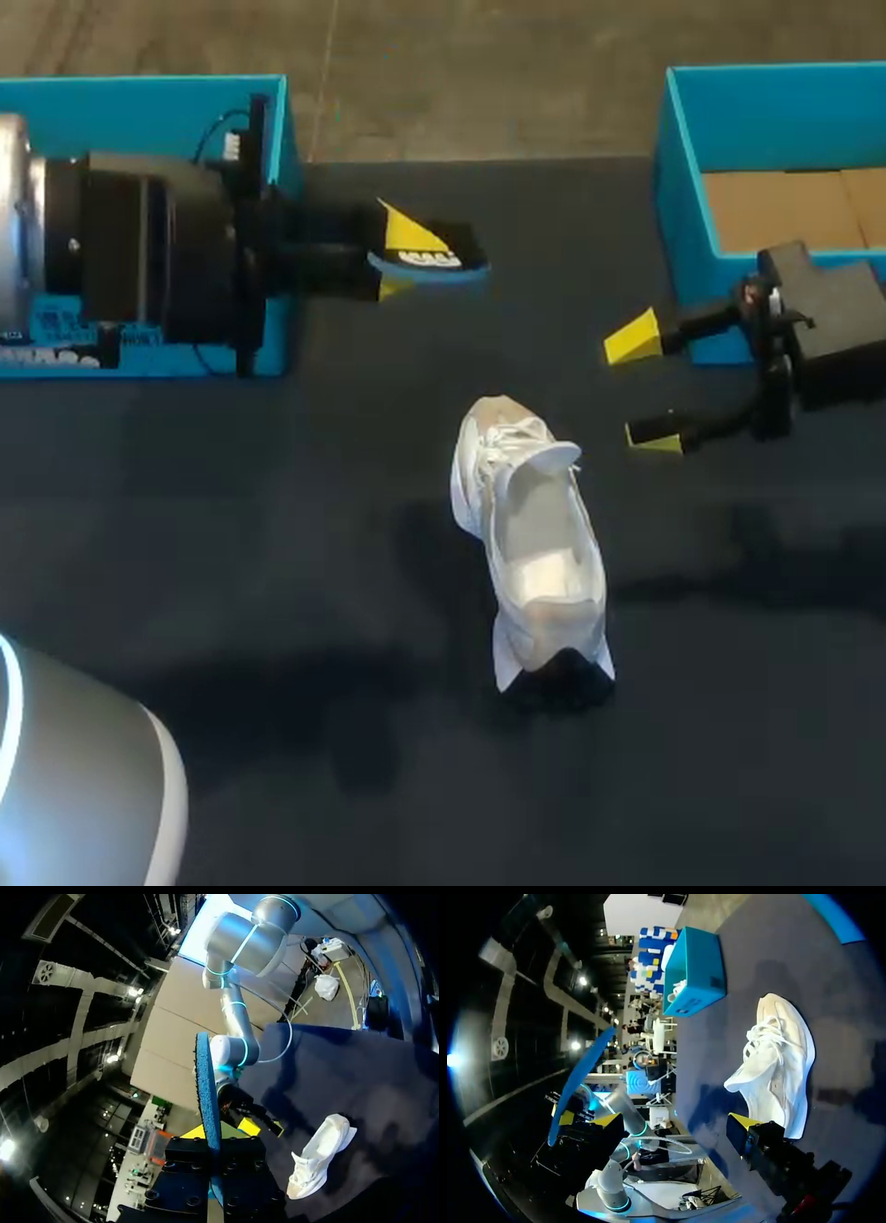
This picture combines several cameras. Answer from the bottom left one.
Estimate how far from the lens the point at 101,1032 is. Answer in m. roughly 4.54 meters
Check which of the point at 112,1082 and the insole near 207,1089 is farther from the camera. the point at 112,1082
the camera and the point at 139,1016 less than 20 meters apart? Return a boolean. true
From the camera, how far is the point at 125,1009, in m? roughly 5.88 meters
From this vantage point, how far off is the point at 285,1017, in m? roughly 2.18 meters
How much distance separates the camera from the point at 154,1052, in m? roughly 2.32 meters
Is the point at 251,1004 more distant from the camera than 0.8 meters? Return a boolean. true
